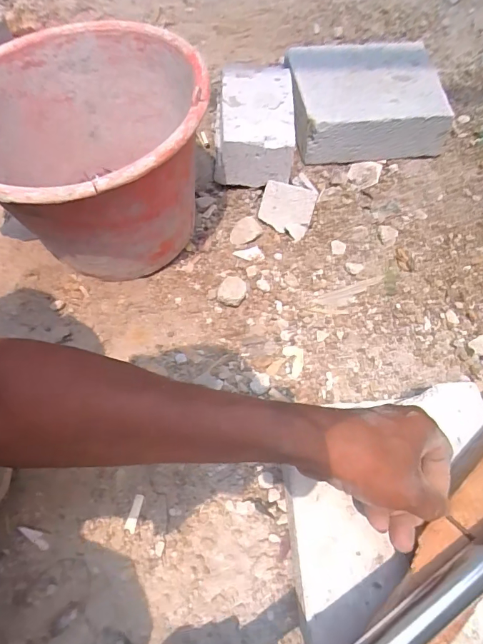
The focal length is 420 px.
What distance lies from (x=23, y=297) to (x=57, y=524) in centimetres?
28.3

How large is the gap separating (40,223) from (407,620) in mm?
459

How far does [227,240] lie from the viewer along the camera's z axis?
58.7 cm

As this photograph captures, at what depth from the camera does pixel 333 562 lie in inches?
13.84

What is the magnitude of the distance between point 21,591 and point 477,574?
1.300 feet

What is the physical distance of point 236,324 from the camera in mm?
528

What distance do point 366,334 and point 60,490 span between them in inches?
15.30

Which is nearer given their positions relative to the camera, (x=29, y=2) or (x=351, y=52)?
(x=351, y=52)

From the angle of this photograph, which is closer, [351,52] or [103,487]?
[103,487]

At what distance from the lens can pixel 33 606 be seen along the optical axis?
1.299ft

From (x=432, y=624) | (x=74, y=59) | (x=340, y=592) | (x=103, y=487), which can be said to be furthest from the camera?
(x=74, y=59)

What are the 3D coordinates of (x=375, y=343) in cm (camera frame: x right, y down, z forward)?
(16.4, 2.7, 51.6)

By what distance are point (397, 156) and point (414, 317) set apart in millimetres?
273

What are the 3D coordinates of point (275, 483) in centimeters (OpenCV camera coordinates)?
(3.6, 17.1, 44.7)

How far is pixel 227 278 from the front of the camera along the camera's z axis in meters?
0.546

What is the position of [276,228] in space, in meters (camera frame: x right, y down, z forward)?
(0.050, -0.131, 0.592)

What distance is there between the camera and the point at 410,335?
0.518 m

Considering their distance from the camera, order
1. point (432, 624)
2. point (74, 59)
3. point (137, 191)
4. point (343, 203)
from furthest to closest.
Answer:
point (343, 203) > point (74, 59) > point (137, 191) > point (432, 624)

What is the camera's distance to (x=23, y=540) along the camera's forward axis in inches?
16.47

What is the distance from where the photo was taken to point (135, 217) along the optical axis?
0.438 meters

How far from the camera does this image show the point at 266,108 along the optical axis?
58.8cm

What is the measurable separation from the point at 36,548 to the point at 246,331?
1.036 ft
